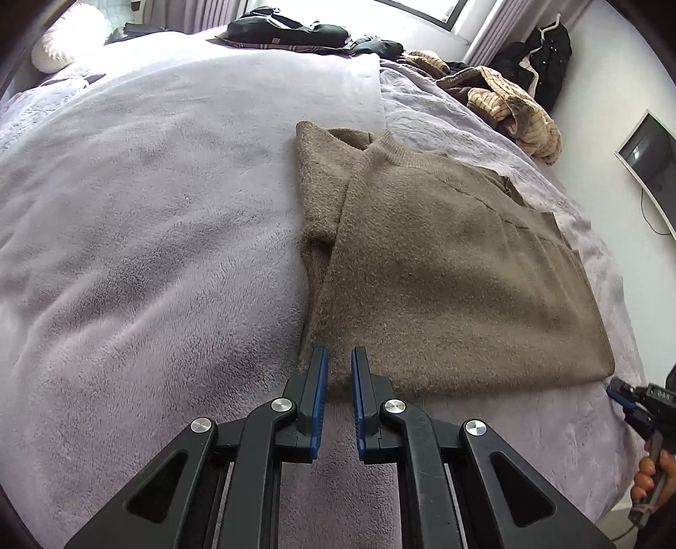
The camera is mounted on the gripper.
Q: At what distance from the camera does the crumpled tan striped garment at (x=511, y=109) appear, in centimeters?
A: 47.2
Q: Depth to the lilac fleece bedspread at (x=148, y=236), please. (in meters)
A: 0.122
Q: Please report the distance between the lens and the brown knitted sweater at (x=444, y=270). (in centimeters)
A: 17.0
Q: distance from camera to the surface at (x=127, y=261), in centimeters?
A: 11.0
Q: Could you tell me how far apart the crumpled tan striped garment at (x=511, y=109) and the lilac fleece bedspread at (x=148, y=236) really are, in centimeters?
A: 78.5
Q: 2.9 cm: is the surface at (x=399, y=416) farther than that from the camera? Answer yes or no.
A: Yes
